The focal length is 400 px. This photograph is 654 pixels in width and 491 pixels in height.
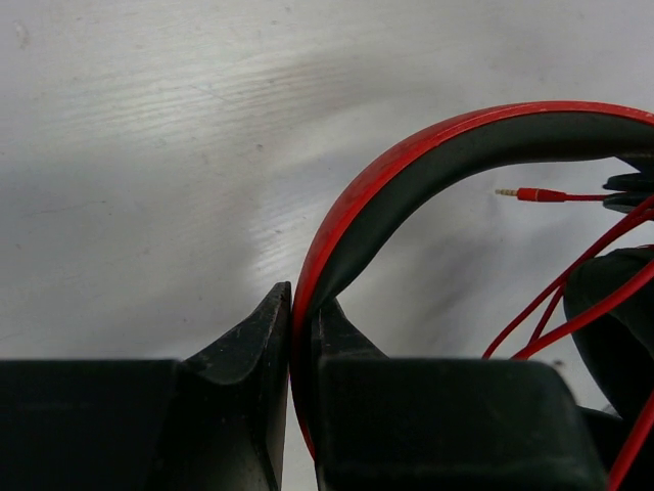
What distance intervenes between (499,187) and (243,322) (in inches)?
7.66

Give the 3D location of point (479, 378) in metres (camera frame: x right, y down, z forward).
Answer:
(0.013, 0.011, 0.033)

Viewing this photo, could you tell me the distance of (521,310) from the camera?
0.895 ft

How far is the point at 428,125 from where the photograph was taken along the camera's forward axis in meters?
0.209

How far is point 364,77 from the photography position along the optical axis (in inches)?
7.39

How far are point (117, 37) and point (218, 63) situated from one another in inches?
1.43

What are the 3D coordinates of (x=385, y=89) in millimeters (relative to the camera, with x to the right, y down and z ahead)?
(32, -77, 194)

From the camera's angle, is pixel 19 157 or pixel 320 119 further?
pixel 320 119

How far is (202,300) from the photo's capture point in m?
0.177

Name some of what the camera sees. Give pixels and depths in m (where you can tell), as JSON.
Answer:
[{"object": "red-and-black headband", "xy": [429, 153], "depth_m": 0.105}, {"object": "plug", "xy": [526, 193]}, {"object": "thin red cable", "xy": [588, 196]}]

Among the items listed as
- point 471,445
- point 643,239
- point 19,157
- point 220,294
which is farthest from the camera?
point 643,239

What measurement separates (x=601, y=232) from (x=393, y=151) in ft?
0.857

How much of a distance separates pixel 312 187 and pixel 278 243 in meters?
0.031

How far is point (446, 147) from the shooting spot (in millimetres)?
105

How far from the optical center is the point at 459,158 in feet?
0.352

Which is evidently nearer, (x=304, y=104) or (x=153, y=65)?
(x=153, y=65)

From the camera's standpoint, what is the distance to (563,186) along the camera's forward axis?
0.870 feet

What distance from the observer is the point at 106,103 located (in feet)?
0.479
